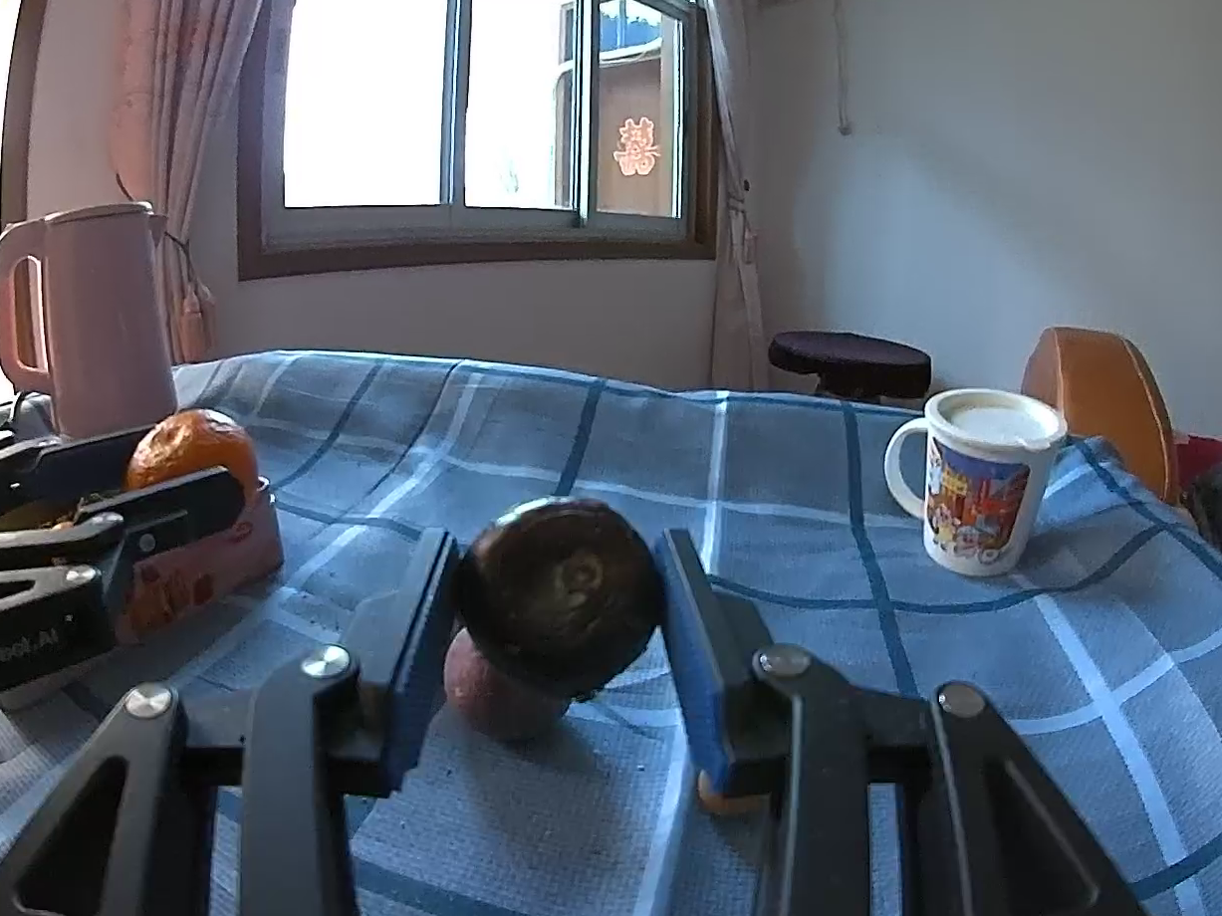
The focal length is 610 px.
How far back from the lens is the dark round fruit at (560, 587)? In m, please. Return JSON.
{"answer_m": 0.108}
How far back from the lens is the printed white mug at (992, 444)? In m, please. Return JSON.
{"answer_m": 0.274}
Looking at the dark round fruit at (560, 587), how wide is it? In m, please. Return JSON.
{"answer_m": 0.037}
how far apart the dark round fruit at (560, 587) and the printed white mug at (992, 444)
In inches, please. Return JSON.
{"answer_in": 11.6}
